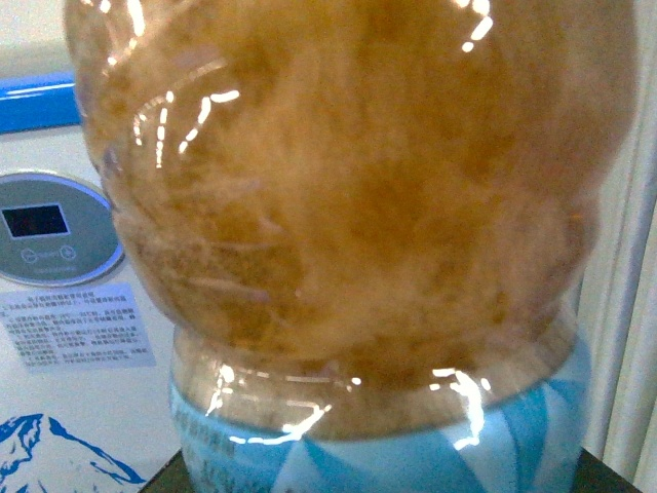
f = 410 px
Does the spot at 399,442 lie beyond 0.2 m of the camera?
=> Nope.
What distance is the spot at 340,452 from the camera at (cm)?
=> 8.6 cm.
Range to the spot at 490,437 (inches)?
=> 3.5 in.
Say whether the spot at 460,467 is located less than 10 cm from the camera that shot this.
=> Yep.
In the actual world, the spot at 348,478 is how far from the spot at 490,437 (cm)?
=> 3.3 cm.
